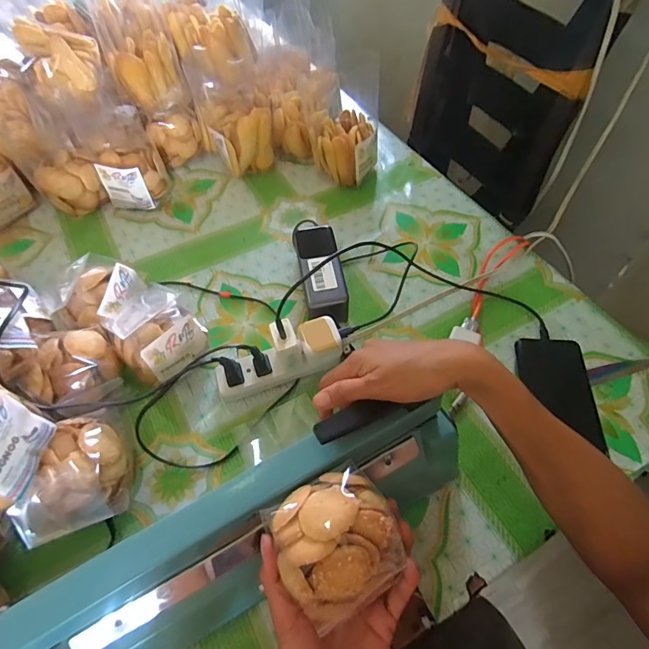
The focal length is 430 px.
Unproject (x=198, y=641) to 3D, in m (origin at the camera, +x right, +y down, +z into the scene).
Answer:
(-0.108, 0.272, 0.371)

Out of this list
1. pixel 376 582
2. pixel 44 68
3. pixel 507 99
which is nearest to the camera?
pixel 376 582

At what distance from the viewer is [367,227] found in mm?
656

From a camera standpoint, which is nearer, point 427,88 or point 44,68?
point 44,68

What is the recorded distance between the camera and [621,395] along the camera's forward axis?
49.6cm

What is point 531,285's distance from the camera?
588 mm

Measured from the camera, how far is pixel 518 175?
2.699 feet

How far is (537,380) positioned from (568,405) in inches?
1.65

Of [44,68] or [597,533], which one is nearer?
[597,533]

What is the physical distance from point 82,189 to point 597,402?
757 mm

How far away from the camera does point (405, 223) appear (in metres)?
0.66

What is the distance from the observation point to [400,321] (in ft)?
1.86

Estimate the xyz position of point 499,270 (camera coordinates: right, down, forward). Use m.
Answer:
(0.243, -0.075, 0.597)

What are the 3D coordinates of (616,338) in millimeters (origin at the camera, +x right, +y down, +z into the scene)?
(363, 18, 536)

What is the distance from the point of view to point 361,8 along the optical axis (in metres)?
1.42

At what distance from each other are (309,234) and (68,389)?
34.4 centimetres

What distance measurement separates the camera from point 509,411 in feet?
1.06

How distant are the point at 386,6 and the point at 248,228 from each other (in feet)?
3.60

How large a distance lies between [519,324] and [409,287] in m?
0.15

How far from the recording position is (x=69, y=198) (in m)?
0.65

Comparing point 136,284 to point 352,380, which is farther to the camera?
point 136,284

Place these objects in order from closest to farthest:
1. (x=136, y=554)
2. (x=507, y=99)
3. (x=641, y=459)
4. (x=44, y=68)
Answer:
(x=136, y=554) → (x=641, y=459) → (x=44, y=68) → (x=507, y=99)

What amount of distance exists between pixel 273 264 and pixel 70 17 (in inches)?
19.79
